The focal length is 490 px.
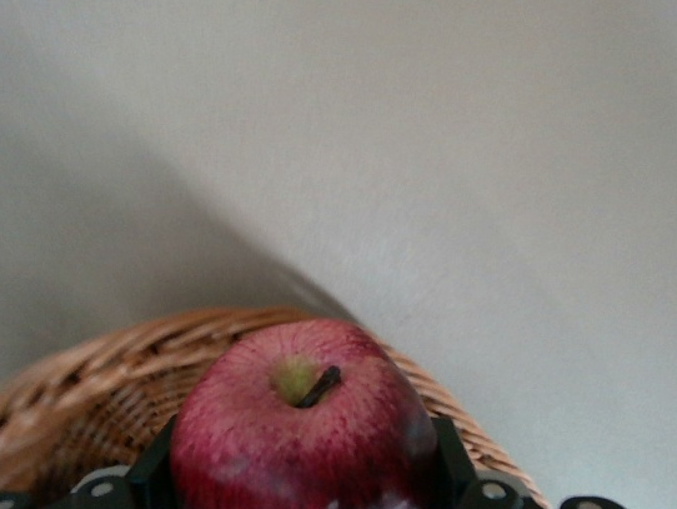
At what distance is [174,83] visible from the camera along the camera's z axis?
0.204 meters

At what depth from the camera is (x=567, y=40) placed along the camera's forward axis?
0.250 meters

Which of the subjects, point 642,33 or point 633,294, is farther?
point 633,294

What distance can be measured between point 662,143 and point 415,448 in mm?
261

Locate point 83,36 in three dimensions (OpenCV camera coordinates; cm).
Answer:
(-10.0, -8.5, 19.1)

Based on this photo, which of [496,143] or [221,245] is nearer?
[221,245]

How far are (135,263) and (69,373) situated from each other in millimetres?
69

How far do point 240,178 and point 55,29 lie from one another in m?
0.089

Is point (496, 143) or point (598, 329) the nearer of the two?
point (496, 143)

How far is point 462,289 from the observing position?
26.4cm

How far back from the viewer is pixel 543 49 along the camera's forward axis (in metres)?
0.248

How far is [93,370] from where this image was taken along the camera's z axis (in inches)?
6.13

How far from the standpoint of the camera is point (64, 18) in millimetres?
188

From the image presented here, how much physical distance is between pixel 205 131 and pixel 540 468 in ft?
0.942

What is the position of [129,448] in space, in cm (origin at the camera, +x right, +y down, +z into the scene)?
(-9.4, 8.7, 21.5)

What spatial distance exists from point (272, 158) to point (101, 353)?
0.111 metres

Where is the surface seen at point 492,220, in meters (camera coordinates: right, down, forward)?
(0.083, -0.018, 0.260)

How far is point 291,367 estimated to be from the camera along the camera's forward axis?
134mm

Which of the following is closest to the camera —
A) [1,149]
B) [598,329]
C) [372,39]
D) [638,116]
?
[1,149]

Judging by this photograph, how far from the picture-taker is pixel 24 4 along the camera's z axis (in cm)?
18.4

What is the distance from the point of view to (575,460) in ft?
1.039

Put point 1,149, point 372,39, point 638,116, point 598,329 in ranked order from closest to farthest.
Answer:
point 1,149 → point 372,39 → point 638,116 → point 598,329

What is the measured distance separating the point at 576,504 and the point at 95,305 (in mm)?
196
